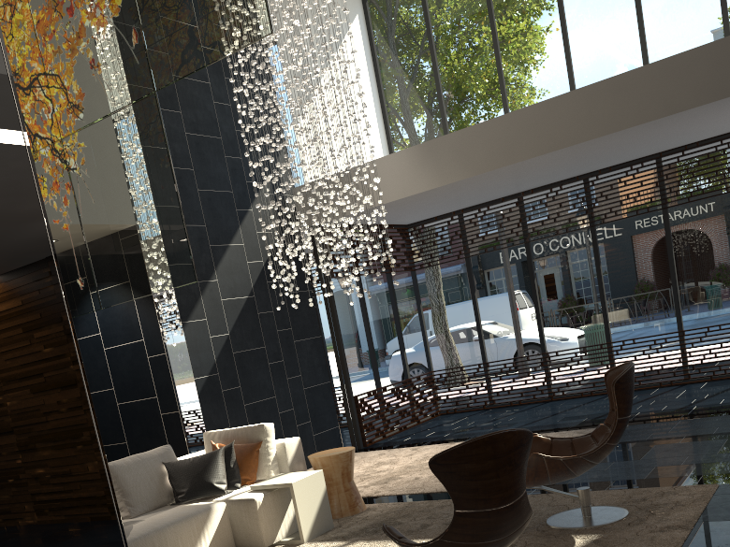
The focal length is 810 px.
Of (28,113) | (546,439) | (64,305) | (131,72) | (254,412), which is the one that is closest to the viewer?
(64,305)

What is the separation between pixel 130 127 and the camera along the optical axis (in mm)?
2642

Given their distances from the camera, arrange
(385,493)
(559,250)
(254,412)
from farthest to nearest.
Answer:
(559,250) > (254,412) > (385,493)

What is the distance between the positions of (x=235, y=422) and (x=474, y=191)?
4.14 m

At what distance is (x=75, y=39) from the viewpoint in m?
2.74

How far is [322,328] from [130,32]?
7437mm

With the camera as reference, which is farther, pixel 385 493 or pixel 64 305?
pixel 385 493

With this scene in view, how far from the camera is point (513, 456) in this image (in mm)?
3177

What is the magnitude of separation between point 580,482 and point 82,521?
5.18 metres

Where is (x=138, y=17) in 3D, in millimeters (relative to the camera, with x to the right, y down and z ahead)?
(-674, -735, 2598)

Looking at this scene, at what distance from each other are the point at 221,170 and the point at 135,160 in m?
6.39

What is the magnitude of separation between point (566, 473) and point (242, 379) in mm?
4479

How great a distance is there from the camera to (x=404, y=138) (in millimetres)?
12181

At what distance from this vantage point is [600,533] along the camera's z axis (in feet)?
14.9

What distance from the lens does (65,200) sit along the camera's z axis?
2818 mm

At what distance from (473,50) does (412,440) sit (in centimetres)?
523

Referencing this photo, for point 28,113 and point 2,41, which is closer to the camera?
point 2,41

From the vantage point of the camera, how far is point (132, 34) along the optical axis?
8.58 ft

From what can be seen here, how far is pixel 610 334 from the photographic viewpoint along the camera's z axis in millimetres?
10745

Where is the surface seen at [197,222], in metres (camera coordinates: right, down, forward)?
(-1.70, -0.50, 8.43)

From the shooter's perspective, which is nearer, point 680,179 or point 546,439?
point 546,439

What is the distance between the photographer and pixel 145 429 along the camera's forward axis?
782cm

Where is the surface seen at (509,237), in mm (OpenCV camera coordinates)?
(1939, -446, 11414)
